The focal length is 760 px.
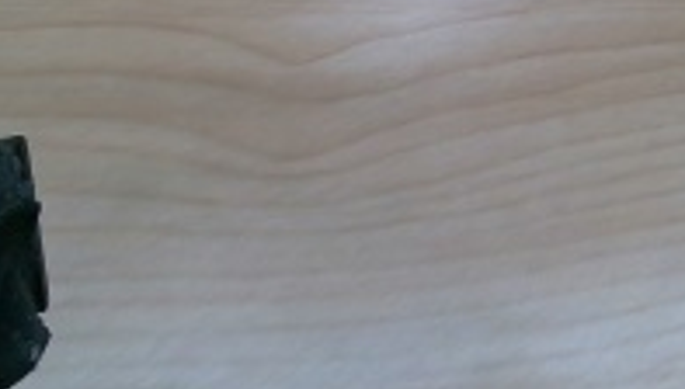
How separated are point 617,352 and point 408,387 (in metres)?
0.038

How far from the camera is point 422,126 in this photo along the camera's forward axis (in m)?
0.156

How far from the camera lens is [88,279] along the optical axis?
131mm

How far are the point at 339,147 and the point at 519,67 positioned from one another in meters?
0.047

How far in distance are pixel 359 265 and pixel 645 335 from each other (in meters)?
0.052

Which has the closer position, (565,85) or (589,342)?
(589,342)

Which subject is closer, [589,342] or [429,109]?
[589,342]

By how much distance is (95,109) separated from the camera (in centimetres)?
15.0

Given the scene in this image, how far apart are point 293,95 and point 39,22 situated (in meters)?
0.058

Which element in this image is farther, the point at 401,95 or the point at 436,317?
the point at 401,95

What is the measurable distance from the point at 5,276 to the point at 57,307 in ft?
0.165

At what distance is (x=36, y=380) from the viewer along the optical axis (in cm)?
12.1

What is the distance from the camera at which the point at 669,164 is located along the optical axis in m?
0.157

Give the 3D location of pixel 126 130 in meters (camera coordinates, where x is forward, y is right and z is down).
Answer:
(0.148, -0.043, -0.013)

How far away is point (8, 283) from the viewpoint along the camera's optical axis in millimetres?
82

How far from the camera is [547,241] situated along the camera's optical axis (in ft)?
0.474

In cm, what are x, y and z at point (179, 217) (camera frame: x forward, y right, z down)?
(13.9, -3.0, 0.4)

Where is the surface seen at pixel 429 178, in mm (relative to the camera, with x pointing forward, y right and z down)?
(149, 17, -3)

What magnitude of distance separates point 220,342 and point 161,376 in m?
0.011

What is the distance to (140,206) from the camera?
140 mm

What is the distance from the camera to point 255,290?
13.3cm
